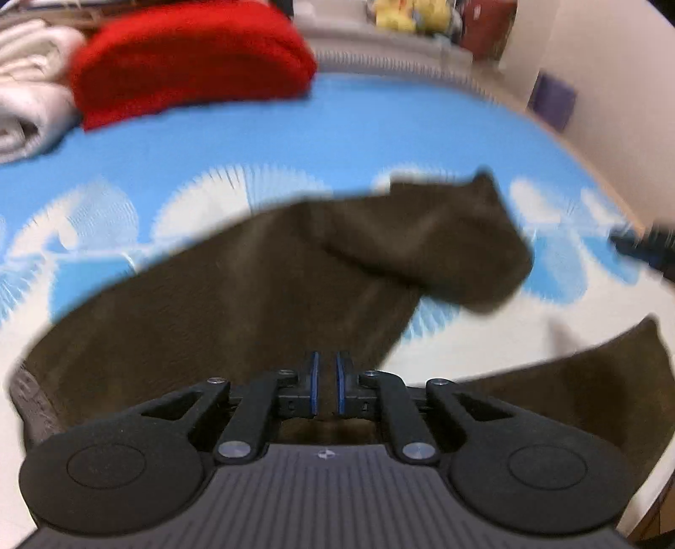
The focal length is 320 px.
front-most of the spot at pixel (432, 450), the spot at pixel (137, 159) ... spot at pixel (432, 450)
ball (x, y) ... not found
